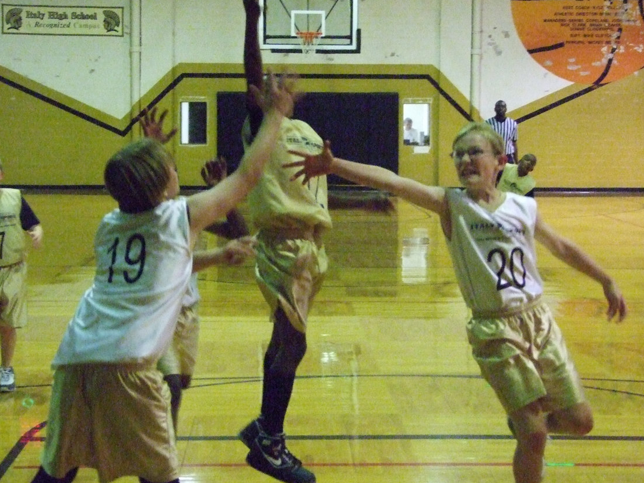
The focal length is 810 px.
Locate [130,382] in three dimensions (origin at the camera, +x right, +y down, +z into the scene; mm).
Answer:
(-538, 397, 2259)

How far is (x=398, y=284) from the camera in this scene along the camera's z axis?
790cm

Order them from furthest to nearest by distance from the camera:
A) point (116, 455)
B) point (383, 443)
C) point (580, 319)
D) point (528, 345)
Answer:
point (580, 319) → point (383, 443) → point (528, 345) → point (116, 455)

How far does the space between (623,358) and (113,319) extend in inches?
156

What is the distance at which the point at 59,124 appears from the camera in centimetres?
1719

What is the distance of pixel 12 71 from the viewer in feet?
55.6

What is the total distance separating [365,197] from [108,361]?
49.4 feet

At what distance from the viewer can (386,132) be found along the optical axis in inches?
690

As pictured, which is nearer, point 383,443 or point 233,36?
point 383,443

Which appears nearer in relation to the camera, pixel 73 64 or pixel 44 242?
pixel 44 242

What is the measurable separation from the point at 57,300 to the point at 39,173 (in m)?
11.2

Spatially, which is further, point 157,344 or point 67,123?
point 67,123

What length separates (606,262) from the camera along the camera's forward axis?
9.22 m

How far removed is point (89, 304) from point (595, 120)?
16846 millimetres

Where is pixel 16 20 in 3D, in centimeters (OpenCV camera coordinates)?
(-644, -466, 1693)

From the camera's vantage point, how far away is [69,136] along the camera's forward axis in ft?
56.5

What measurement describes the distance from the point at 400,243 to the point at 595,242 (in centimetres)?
262

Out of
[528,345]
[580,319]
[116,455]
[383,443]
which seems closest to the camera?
[116,455]

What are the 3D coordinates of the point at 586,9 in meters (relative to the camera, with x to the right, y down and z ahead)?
(5.69, -4.99, 17.42)

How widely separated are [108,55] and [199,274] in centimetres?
1020

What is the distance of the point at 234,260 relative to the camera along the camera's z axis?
2614 mm

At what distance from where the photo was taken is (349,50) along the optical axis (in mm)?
17117

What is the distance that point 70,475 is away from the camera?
2.33m
